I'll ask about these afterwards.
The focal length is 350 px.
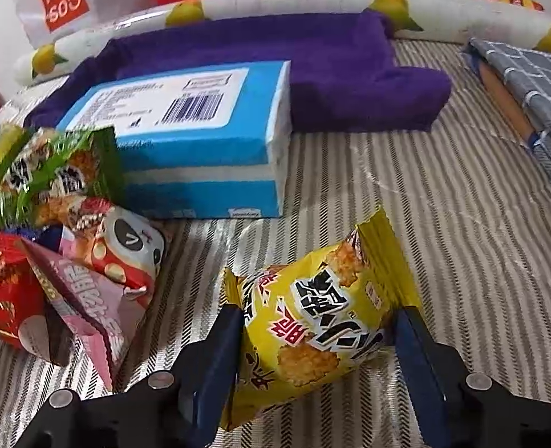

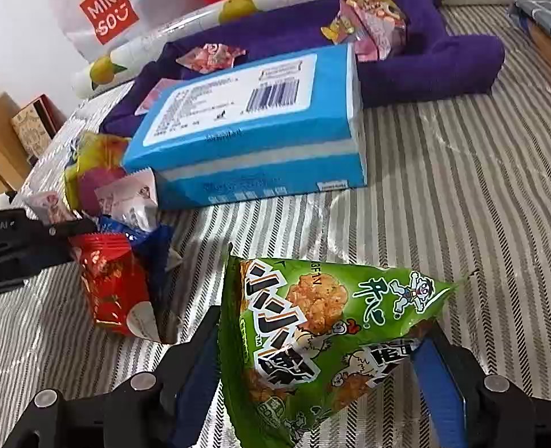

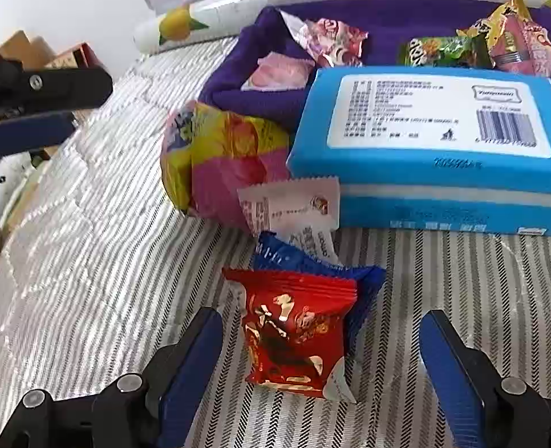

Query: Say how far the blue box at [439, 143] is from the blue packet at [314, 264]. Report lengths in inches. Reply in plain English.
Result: Around 3.2 inches, point to point.
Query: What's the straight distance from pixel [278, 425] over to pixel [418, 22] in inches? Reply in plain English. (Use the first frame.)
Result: Close to 16.8 inches.
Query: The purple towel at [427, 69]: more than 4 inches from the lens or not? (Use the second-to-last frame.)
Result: yep
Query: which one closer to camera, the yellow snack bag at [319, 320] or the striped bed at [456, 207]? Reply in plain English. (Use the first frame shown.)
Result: the yellow snack bag
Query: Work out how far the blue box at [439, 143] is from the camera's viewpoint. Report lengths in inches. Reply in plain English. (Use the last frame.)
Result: I'd say 5.8 inches.
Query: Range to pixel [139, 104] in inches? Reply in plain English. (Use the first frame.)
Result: It's roughly 7.4 inches from the lens.
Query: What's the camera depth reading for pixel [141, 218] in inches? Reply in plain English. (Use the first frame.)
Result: Maybe 6.4 inches.
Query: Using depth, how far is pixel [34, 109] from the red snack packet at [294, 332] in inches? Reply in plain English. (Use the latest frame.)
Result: 5.2 inches or so.
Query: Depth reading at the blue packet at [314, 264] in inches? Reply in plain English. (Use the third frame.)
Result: Approximately 6.3 inches.
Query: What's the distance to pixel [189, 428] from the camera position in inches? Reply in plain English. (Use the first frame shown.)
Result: It's roughly 2.6 inches from the lens.
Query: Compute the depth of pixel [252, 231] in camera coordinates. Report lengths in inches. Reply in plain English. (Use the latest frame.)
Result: 7.1 inches from the camera.
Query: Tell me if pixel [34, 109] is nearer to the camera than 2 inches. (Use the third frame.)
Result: nope
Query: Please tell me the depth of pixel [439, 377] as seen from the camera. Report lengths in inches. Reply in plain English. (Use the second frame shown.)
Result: It's 3.1 inches away.
